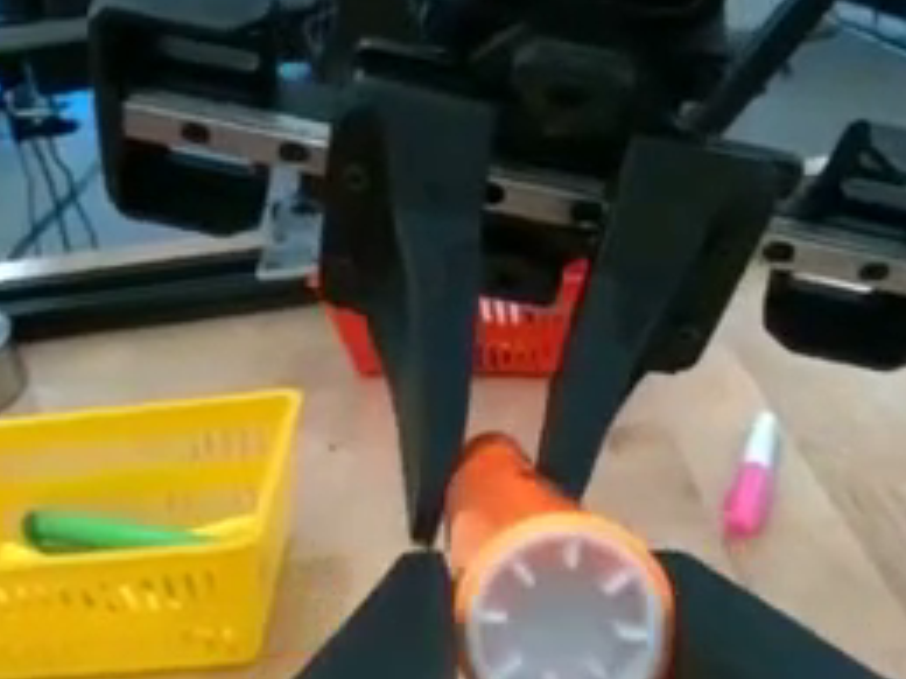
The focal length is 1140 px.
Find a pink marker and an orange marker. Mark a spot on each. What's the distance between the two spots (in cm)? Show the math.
Pink marker: pixel (746, 512), depth ≈ 43.1 cm
Orange marker: pixel (557, 579), depth ≈ 9.0 cm
Offset in the image plane ≈ 11.4 cm
Depth offset = 43.1 − 9.0 = 34.1 cm
Straight-line distance = √(offset in the image plane² + depth offset²) = √(11.4² + 34.1²) = 36.0 cm
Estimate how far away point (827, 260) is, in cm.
22.8
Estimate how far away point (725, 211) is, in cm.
20.9
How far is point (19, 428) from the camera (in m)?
0.471
